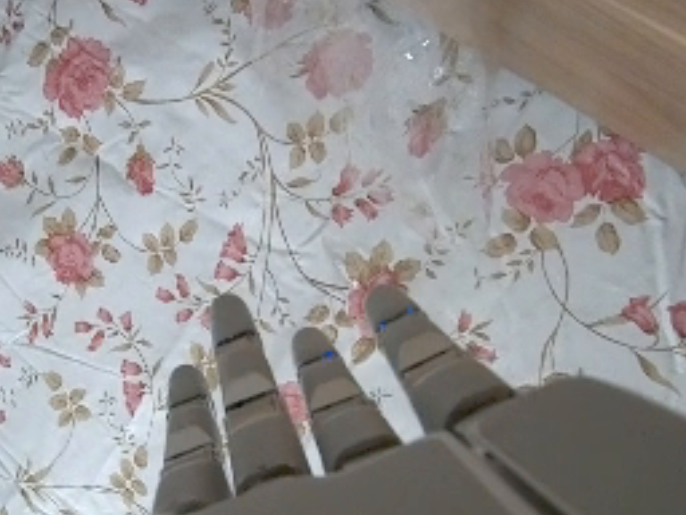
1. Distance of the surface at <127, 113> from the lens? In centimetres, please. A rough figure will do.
62 centimetres.
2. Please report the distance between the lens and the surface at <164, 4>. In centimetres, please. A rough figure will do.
62 centimetres.
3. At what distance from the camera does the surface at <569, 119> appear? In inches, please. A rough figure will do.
23 inches.
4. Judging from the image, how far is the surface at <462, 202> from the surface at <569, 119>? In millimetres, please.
97 millimetres.
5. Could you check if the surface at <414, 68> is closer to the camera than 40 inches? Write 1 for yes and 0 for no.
1
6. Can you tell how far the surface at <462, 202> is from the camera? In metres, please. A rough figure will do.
0.59 metres.
